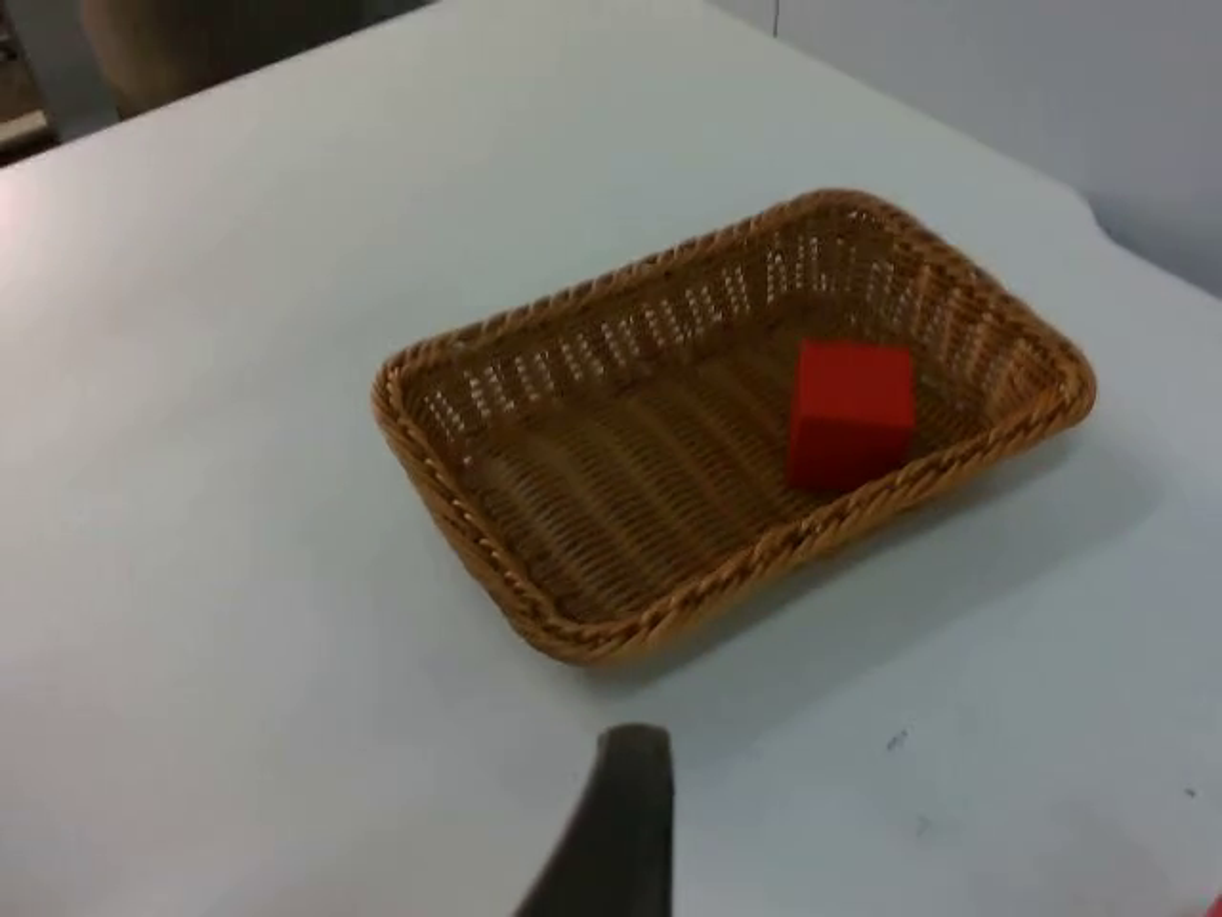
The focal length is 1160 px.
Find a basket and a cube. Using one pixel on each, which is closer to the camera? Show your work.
Basket: at (587, 438), depth ≈ 56.8 cm
Cube: at (854, 402), depth ≈ 50.8 cm
Depths: 50.8 < 56.8
Answer: cube
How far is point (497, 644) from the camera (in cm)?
50.4
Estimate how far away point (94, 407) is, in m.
0.602
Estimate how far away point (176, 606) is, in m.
0.518
